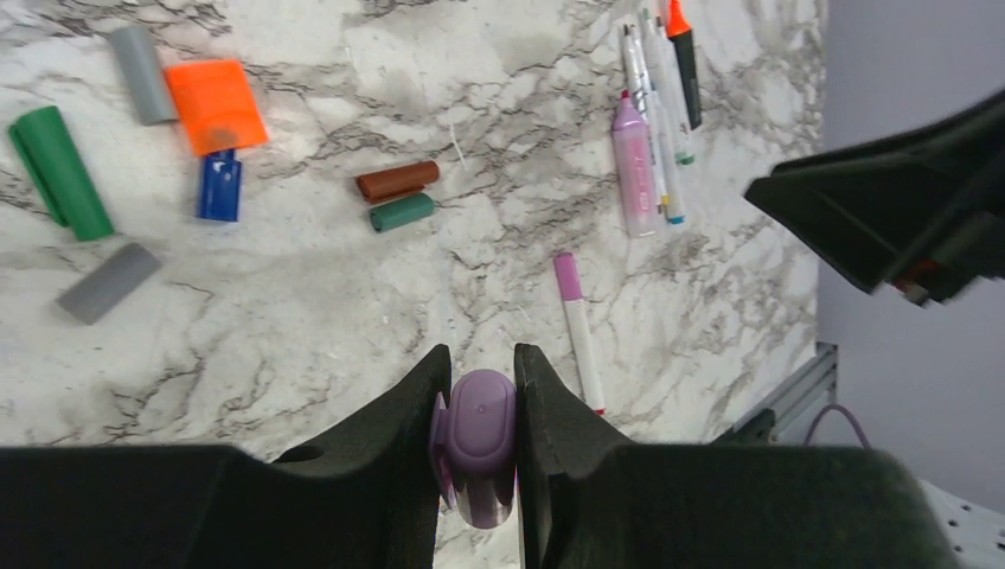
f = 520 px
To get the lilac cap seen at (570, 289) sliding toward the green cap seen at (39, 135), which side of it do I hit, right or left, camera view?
right

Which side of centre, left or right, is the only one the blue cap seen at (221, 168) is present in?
left

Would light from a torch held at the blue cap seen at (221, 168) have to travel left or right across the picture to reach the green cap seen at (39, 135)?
left

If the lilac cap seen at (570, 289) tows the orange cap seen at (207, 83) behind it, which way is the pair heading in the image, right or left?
right

